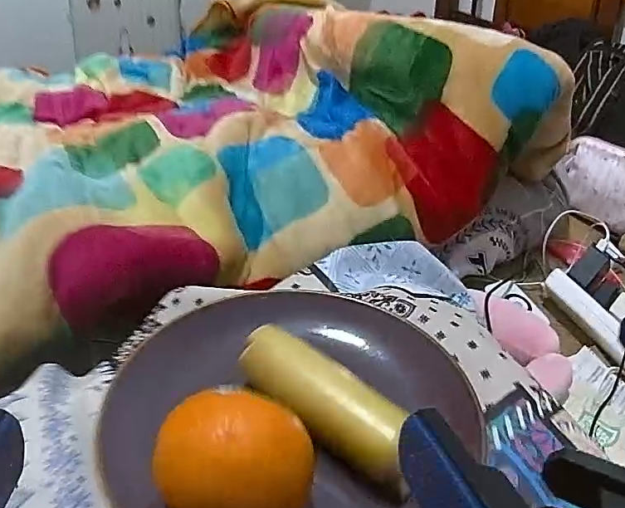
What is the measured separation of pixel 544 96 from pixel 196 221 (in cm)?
44.7

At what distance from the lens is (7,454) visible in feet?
0.29

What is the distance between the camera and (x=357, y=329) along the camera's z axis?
0.31 metres

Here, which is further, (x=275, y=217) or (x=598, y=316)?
(x=598, y=316)

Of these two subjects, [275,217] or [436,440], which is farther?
[275,217]

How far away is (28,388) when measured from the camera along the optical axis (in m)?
0.26

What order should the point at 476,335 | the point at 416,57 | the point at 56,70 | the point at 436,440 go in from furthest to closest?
the point at 56,70, the point at 416,57, the point at 476,335, the point at 436,440

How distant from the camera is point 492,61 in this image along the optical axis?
585mm

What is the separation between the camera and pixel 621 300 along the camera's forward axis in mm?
591

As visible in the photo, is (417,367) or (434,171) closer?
(417,367)

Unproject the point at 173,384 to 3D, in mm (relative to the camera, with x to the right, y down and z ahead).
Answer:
(-75, 71, 264)

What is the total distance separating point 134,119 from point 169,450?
594 millimetres

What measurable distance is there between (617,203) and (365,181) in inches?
21.81

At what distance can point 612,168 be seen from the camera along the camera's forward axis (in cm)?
80.5

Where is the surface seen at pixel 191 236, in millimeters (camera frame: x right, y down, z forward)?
(-109, -17, 454)

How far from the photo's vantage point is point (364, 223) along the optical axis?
1.796 ft

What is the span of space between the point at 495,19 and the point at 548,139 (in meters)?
0.91

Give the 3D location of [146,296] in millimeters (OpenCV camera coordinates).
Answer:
(-137, 35, 407)

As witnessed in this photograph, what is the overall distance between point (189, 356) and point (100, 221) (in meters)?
0.20

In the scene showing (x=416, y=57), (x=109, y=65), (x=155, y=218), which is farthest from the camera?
(x=109, y=65)

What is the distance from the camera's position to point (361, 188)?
1.852ft

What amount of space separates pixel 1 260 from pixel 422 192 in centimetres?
45.5

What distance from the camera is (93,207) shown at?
1.398ft
